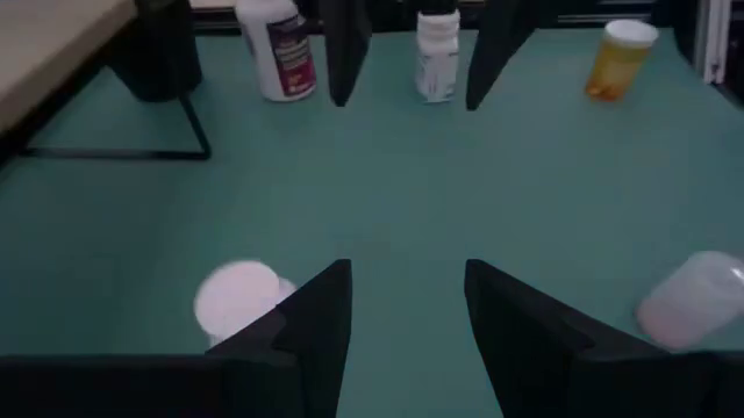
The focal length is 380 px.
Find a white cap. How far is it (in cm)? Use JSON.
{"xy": [235, 297], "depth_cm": 17.1}
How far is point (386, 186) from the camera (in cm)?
32.5
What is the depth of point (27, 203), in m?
0.33
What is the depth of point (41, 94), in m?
0.20
